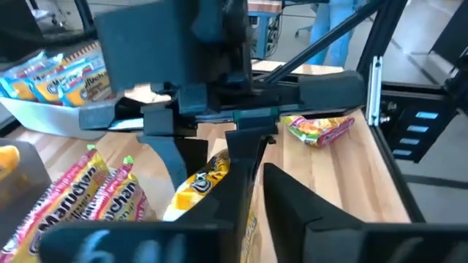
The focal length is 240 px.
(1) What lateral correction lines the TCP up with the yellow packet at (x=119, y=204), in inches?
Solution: Left: 5.1in.
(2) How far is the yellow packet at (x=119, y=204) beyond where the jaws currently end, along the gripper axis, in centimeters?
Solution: Roughly 10.5cm.
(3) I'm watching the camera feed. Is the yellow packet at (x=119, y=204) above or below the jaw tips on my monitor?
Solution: Below.
